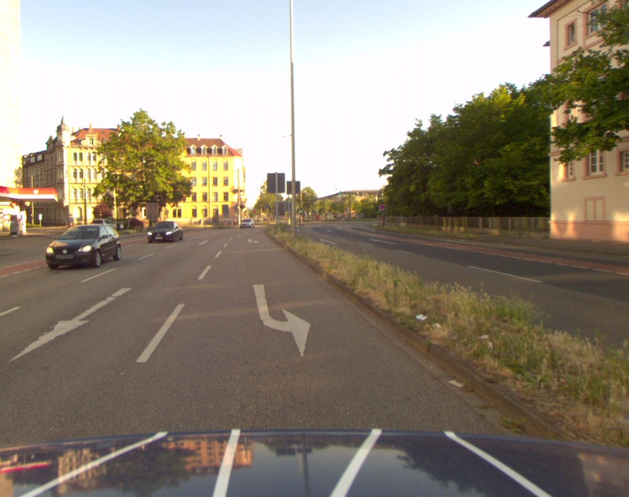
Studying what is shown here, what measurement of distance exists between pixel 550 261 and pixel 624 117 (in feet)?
22.3

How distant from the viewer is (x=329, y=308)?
7.60 m

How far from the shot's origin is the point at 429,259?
16.0m

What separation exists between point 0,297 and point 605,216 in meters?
25.1

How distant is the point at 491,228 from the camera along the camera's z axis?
33.1 meters

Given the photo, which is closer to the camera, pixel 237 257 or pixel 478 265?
pixel 478 265

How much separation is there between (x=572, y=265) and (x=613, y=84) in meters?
8.04

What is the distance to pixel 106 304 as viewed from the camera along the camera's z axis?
25.4 feet

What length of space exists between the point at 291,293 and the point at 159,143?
49242 millimetres

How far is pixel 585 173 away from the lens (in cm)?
2372

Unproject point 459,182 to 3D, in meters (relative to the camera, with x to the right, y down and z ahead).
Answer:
(10.23, -5.07, 33.67)

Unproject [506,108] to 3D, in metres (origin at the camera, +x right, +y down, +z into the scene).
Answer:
(13.46, -10.41, 33.30)

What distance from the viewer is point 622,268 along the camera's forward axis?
1481 cm

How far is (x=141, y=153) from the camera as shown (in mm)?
49438

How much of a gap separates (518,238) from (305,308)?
78.3 ft

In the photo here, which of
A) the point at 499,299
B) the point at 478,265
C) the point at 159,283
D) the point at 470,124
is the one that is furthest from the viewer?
the point at 470,124

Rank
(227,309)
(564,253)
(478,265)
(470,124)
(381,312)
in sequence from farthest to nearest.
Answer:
(470,124) > (564,253) > (478,265) > (227,309) > (381,312)

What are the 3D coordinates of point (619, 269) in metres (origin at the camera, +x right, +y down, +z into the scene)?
(8.63, 0.55, 14.31)

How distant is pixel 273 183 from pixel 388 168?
15.2 meters

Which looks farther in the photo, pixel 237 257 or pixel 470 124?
pixel 470 124

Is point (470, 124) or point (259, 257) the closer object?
point (259, 257)

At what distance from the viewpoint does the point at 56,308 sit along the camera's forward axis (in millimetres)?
7334

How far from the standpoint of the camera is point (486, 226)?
33956mm
